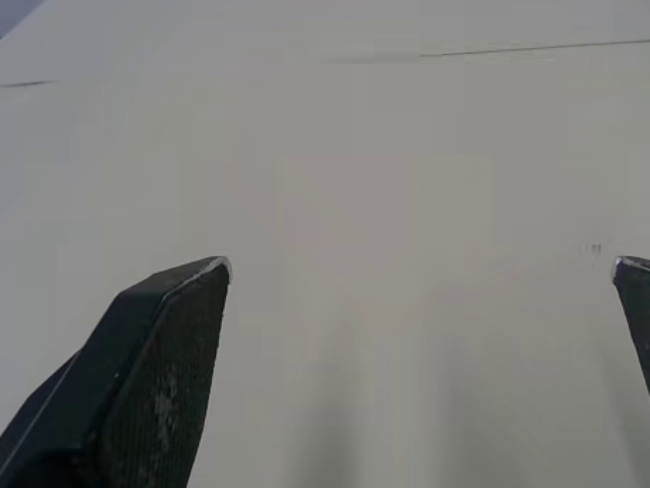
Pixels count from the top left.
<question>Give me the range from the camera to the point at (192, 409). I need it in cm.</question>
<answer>Approximately 8.3cm.</answer>
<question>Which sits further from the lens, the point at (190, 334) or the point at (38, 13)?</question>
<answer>The point at (38, 13).</answer>
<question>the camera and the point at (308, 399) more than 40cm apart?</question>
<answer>No.</answer>
